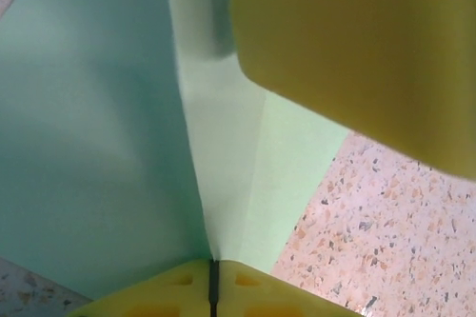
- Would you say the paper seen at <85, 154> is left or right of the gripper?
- Should be left.
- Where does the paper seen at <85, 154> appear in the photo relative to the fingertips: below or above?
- The paper seen at <85, 154> appears above the fingertips in the photo.
